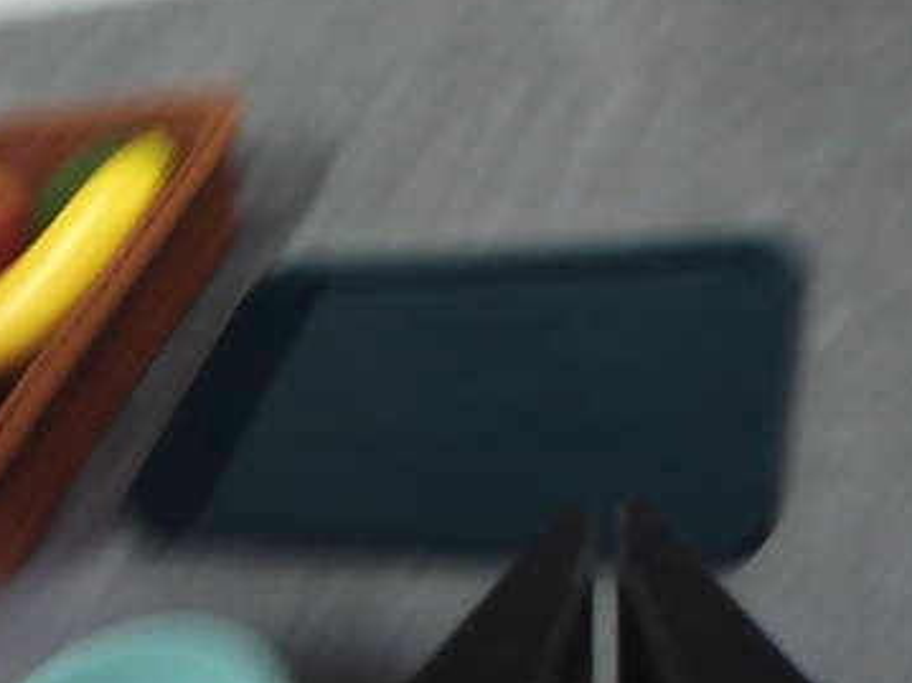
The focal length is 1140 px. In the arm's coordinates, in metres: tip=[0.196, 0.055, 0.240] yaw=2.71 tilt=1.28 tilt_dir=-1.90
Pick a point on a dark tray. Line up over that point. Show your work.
Dark tray: pixel (506, 397)
Where the gripper would land: below the picture
Error right in the picture: about -0.107 m
Error up in the picture: about 0.244 m
Picture right, in the arm's axes = (cos(yaw), sin(yaw)) = (cos(2.71), sin(2.71)) = (-0.908, 0.418)
Picture up, in the arm's axes = (-sin(yaw), cos(yaw)) = (-0.418, -0.908)
Move = error right * picture right + error up * picture up = -0.107 * (-0.908, 0.418) + 0.244 * (-0.418, -0.908) = (-0.005, -0.266) m
Goal = tip + move = (0.196, 0.055) + (-0.005, -0.266) = (0.191, -0.211) m
Length of the move = sqrt((-0.005)^2 + (-0.266)^2) = 0.266 m
Lined up to begin with (within 0.02 m)? 0.266 >= 0.02, so no
